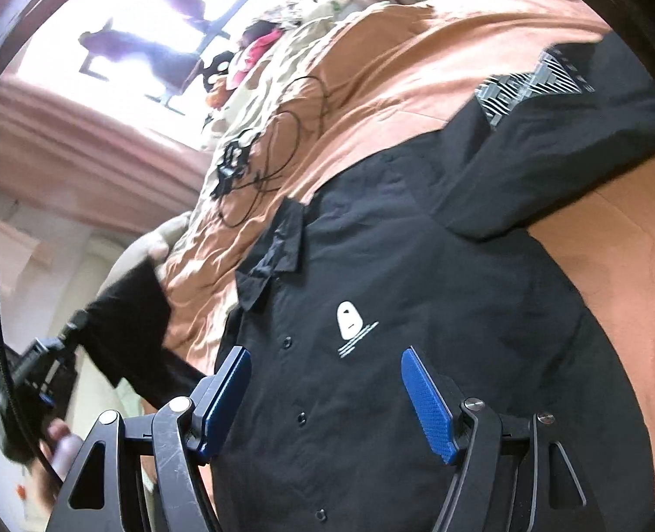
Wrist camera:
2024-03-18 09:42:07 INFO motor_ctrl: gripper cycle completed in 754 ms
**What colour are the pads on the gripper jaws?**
Blue

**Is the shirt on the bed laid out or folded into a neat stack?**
The shirt is laid out across the bed.

**distance camera the orange bed cover at pixel (409, 82)
Round it. Answer in a sentence.**
It's 0.33 m away.

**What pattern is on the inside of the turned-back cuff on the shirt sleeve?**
The cuff has a black and white geometric pattern of lines.

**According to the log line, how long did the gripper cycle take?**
The gripper cycle took 754 ms.

